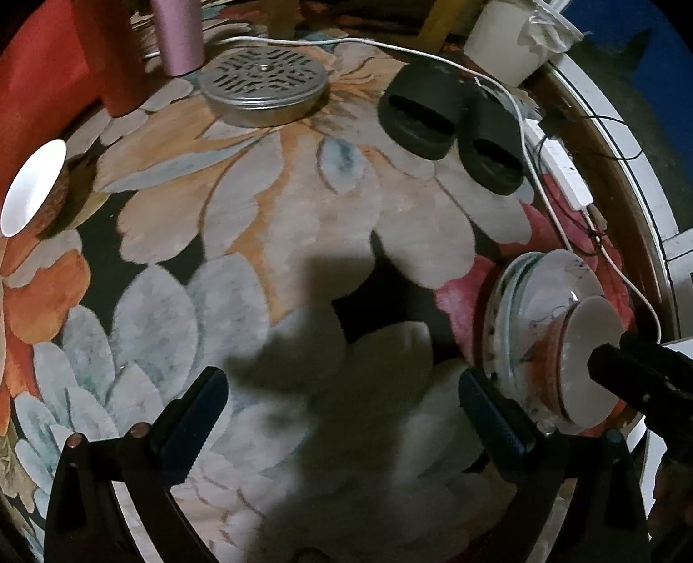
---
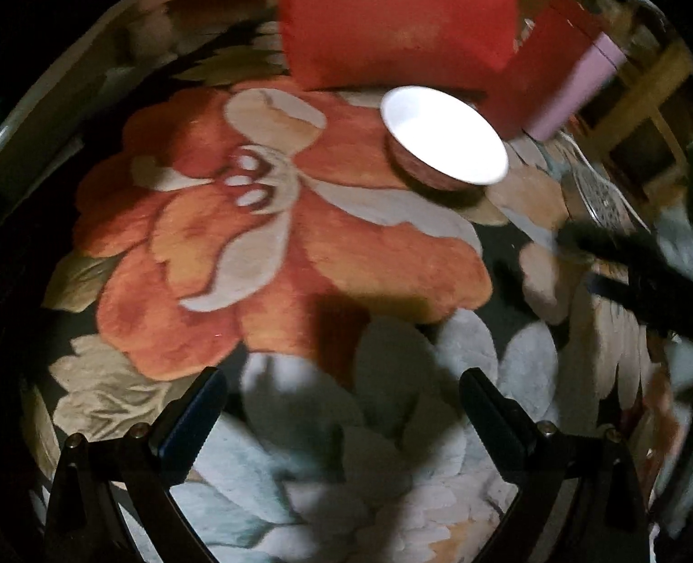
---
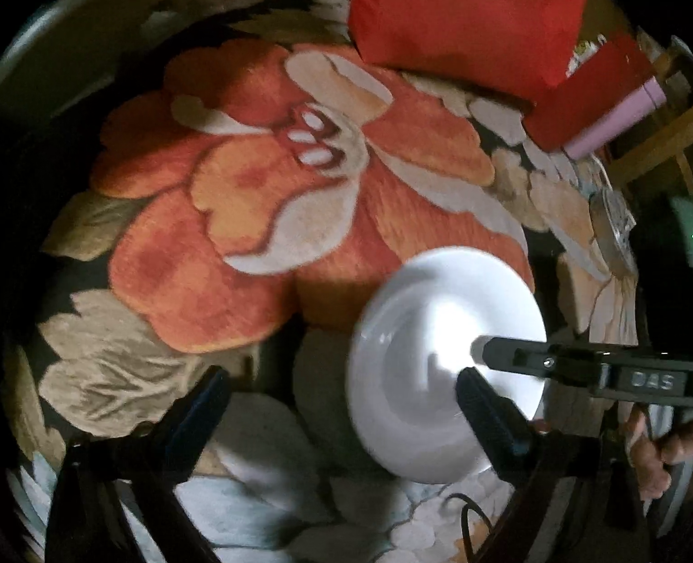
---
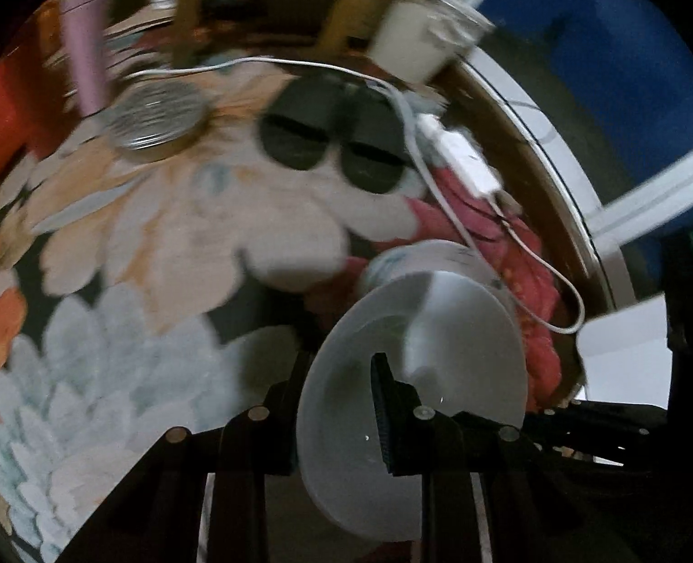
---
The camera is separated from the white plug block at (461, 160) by 41.7cm.
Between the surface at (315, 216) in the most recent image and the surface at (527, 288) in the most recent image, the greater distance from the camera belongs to the surface at (527, 288) in the most recent image.
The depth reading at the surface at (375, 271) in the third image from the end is 19.9cm.
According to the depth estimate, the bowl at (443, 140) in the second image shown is 22.6cm from the camera.
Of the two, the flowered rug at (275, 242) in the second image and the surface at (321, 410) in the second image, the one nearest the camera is the surface at (321, 410) in the second image.
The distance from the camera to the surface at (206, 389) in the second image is 8.9cm.
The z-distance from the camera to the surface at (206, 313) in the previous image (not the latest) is 14.0cm.
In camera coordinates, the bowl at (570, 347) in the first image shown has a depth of 15.1cm.
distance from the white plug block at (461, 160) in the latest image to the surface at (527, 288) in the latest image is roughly 25.1cm
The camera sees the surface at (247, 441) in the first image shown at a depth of 17.0cm.
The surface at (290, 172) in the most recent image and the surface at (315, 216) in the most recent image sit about 6.4cm from each other.
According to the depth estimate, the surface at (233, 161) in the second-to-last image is 16.4cm from the camera.
